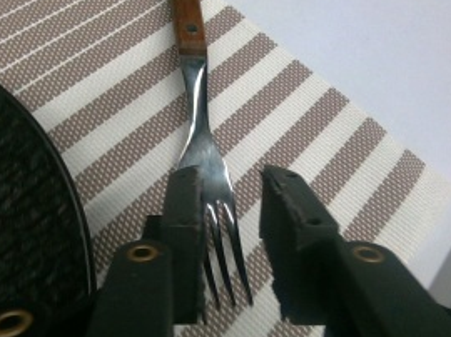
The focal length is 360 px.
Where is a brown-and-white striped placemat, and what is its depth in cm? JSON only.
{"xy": [65, 34], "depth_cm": 16.7}
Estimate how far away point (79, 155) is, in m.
0.144
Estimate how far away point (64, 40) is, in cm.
16.6
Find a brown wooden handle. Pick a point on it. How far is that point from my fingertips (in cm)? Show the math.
Where the fingertips would meet: at (231, 197), depth ≈ 11.4 cm
Brown wooden handle: at (189, 29), depth ≈ 16.8 cm
Ahead = object depth − fingertip depth = 16.8 − 11.4 = 5.4 cm
Right of the fingertips ≈ -1.5 cm
Down from the fingertips ≈ -7.5 cm
Total distance = √(ahead² + right² + down²) = √(5.4² + (-1.5)² + (-7.5)²) = 9.4 cm
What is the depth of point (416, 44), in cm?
20.3
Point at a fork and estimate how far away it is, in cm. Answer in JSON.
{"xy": [201, 155], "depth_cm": 15.1}
